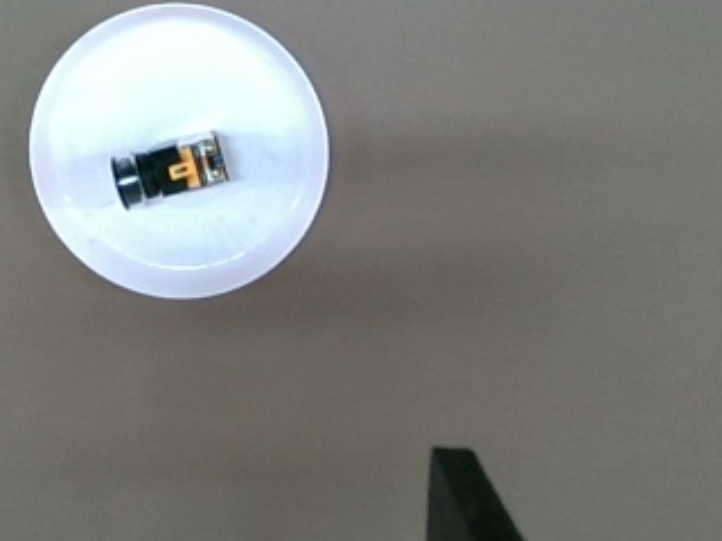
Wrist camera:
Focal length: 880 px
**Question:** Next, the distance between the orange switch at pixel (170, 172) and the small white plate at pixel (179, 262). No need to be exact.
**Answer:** 3 inches.

